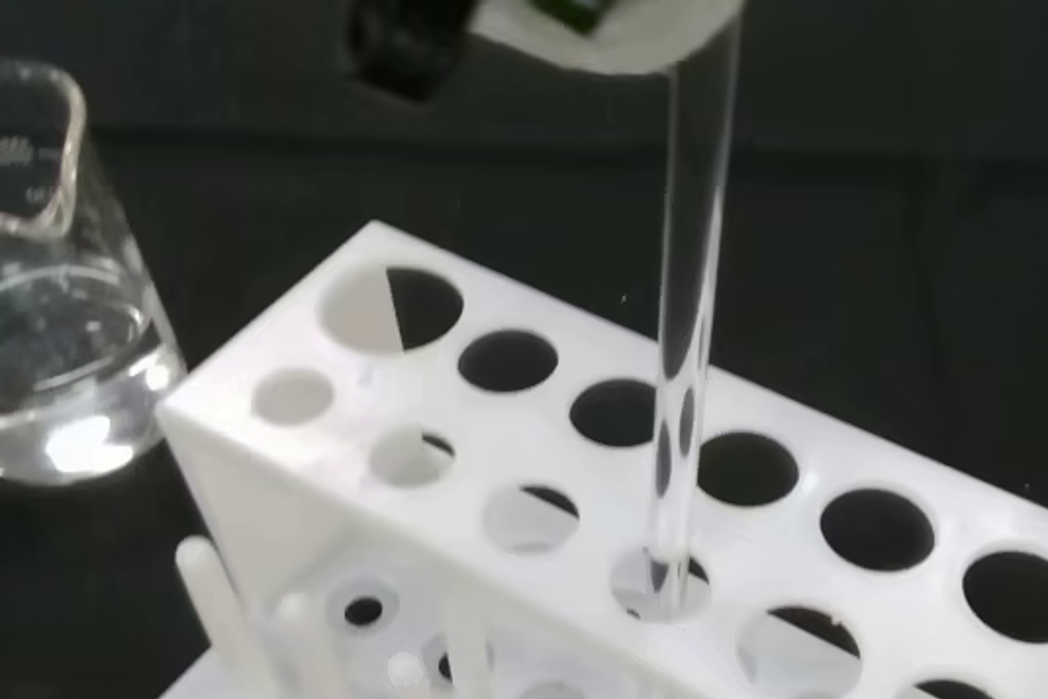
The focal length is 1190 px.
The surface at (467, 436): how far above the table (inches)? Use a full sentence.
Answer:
The surface at (467, 436) is 3.5 inches above the table.
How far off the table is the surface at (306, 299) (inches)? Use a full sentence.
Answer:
The surface at (306, 299) is 3.5 inches above the table.
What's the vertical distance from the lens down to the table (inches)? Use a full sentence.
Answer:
The lens's height over the table is 10.6 inches.
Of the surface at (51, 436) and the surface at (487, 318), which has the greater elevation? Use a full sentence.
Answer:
Of the surface at (51, 436) and the surface at (487, 318), the surface at (487, 318) is higher.
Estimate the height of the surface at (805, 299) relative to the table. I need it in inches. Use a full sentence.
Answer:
Relative to the table, the height of the surface at (805, 299) is 0.0 inches.
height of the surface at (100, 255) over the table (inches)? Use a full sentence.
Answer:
Relative to the table, the height of the surface at (100, 255) is 2.6 inches.
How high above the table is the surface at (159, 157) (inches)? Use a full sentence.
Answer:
The surface at (159, 157) is 0.0 inches above the table.
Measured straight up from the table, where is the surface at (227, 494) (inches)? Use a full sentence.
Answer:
The surface at (227, 494) is 2.4 inches above the table.
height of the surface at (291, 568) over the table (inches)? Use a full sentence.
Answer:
Measured up from the table, the surface at (291, 568) is at 0.8 inches.
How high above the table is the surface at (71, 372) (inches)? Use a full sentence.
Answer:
The surface at (71, 372) is 1.5 inches above the table.
